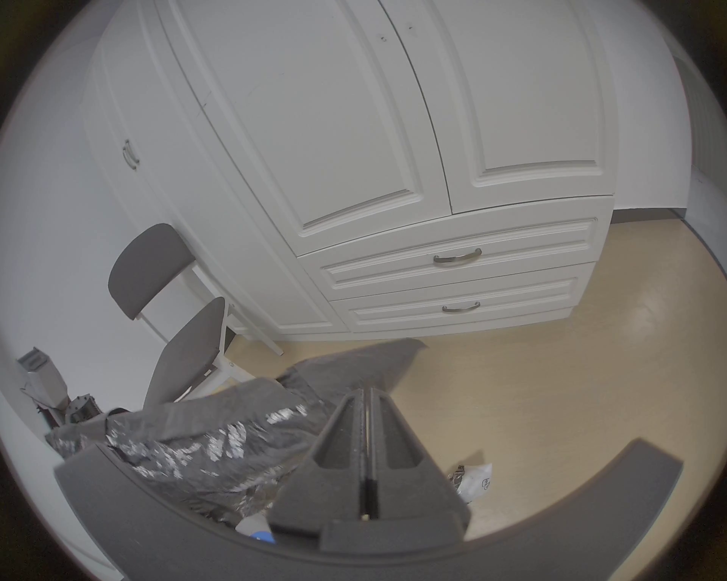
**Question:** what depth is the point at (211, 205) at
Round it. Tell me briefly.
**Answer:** Approximately 0.43 m.

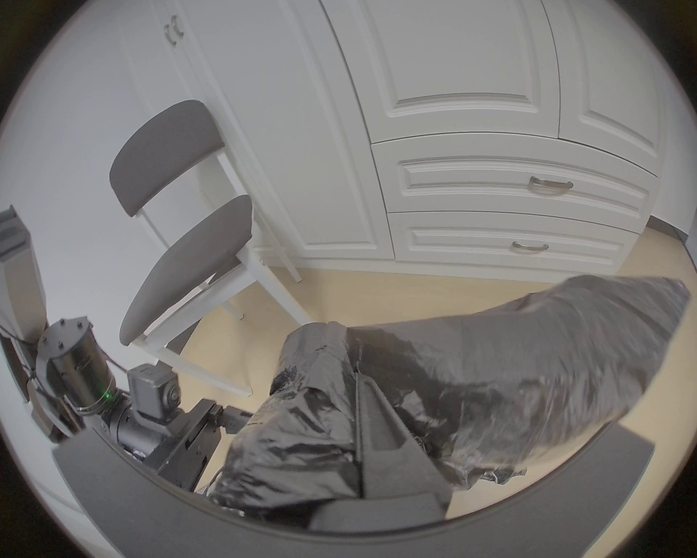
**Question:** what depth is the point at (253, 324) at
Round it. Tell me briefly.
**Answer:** Approximately 0.75 m.

